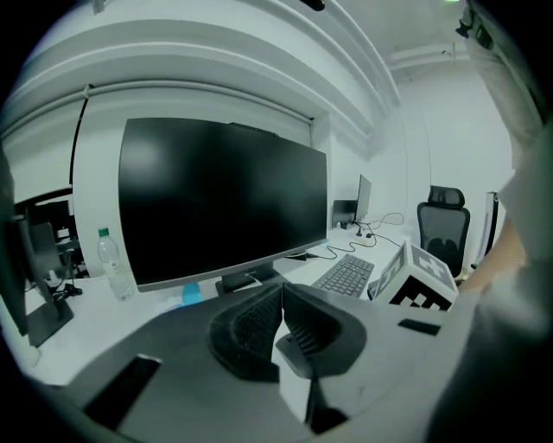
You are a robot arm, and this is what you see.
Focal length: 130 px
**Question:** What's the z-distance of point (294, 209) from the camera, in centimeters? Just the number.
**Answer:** 35

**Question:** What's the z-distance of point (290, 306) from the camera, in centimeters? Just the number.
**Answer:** 9

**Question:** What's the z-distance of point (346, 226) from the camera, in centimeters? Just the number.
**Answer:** 106

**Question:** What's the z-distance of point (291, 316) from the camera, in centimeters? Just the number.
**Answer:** 9

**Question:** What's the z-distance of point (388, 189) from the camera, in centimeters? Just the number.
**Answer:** 136

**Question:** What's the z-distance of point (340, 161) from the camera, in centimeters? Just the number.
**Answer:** 108

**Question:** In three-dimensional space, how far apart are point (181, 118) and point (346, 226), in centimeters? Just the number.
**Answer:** 120

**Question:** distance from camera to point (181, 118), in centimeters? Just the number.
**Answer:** 17

